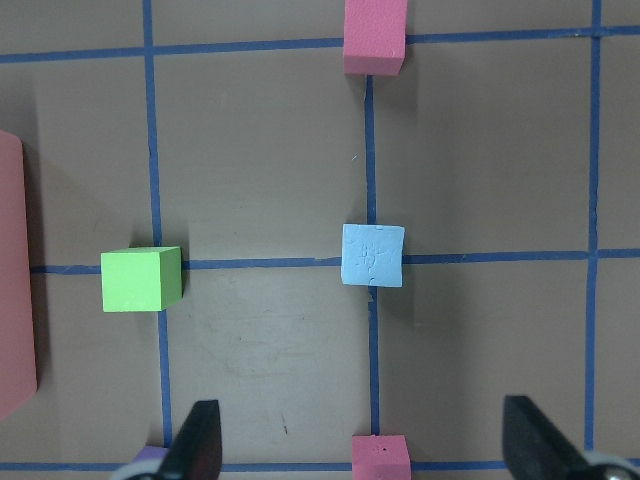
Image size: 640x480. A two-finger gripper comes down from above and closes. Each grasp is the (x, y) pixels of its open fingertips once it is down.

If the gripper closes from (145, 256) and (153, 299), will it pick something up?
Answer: No

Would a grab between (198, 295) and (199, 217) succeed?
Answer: No

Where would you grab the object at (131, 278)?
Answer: [[124, 314], [164, 241]]

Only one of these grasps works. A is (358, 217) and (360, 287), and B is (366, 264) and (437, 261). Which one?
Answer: A

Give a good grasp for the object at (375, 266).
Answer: [[333, 250], [409, 255]]

